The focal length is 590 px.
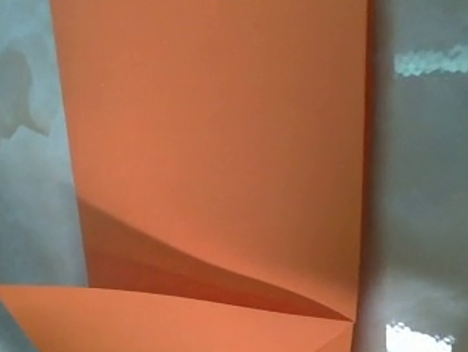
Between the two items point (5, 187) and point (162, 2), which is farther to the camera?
point (5, 187)

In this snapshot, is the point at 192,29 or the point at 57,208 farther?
the point at 57,208

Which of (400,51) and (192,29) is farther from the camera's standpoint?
(192,29)

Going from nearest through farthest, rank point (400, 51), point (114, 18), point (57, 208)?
1. point (400, 51)
2. point (114, 18)
3. point (57, 208)

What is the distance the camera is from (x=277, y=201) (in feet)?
0.378

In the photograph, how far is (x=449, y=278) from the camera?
92mm

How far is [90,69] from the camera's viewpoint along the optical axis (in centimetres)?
15.1

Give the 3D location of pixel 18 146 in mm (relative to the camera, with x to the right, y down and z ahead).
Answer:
(-69, -9, 189)

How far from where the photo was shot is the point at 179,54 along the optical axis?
4.99 inches

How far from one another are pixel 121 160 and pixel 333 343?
0.071 m

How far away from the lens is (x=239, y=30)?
0.113 meters

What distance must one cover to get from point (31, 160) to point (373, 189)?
0.399 ft

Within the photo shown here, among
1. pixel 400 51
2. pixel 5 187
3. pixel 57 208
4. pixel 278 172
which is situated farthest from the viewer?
pixel 5 187

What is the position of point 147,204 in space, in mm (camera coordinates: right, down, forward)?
(-21, 7, 146)

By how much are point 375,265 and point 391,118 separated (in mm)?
26

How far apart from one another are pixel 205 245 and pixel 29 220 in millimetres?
88

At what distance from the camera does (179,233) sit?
0.457 feet

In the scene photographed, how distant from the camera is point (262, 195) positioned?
0.118 m

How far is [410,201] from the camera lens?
9.5 centimetres

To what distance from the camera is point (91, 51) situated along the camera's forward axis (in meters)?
0.149

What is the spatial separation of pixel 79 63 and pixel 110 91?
0.015 metres

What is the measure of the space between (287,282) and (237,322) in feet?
0.064

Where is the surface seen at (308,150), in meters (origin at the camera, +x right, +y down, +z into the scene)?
(0.014, -0.005, 0.107)
